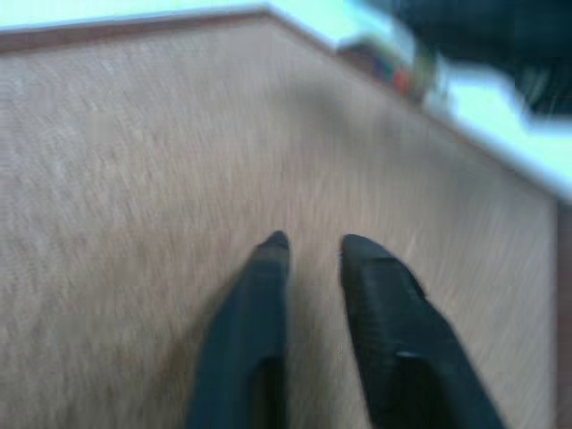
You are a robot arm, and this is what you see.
Q: Where along the depth axis is pixel column 26, row 176, counting from the camera?
A: 112 millimetres
Q: I want to know how far pixel column 189, row 253 is from the camera.
A: 113 millimetres
Q: Less than 200 millimetres from the camera: is that where pixel column 349, row 215 is? (Y/N)
A: Y
Q: Tell me the depth offset from pixel column 187, row 175 to pixel column 450, row 180.
A: 66 millimetres
Q: Identify the one closer to the camera: pixel column 295, row 46 or pixel column 509, row 198.
A: pixel column 509, row 198
Q: Can you measure pixel column 26, row 176 to pixel column 509, row 198?
A: 240 millimetres
